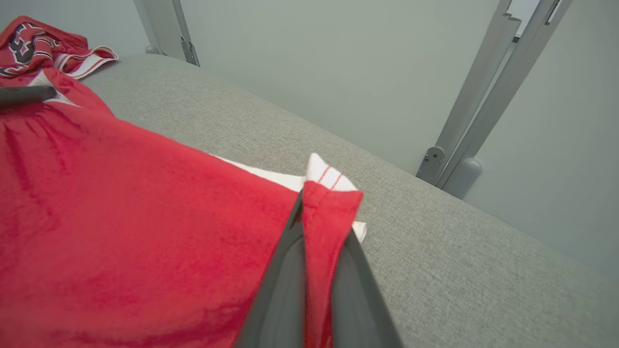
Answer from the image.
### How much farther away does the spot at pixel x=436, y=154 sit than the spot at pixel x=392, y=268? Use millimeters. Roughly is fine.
about 320 mm

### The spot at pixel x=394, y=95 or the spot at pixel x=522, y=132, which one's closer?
the spot at pixel x=522, y=132

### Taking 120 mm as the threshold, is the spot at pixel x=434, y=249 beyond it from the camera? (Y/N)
Y

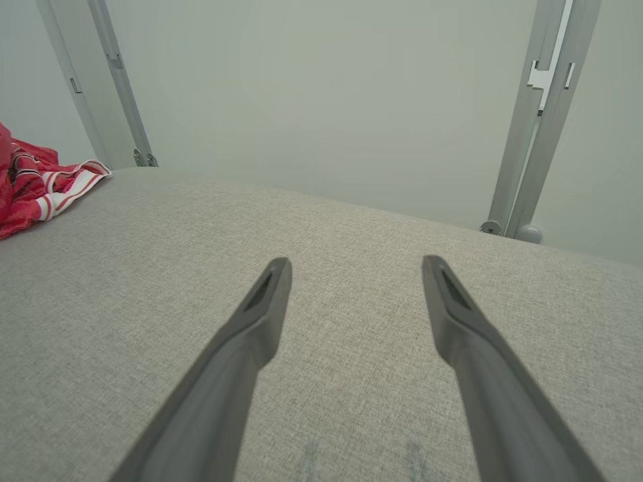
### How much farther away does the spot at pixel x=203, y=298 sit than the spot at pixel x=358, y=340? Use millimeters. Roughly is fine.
about 43 mm

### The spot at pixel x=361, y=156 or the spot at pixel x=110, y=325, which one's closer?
the spot at pixel x=110, y=325

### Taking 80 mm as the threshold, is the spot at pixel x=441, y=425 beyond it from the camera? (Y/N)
Y

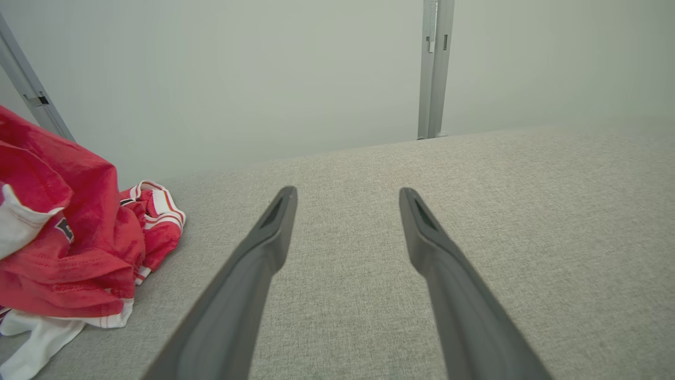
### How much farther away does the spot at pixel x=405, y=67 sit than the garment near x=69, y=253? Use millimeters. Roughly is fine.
about 468 mm

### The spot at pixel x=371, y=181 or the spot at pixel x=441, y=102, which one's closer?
the spot at pixel x=371, y=181

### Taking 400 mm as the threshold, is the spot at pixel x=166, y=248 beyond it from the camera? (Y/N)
N

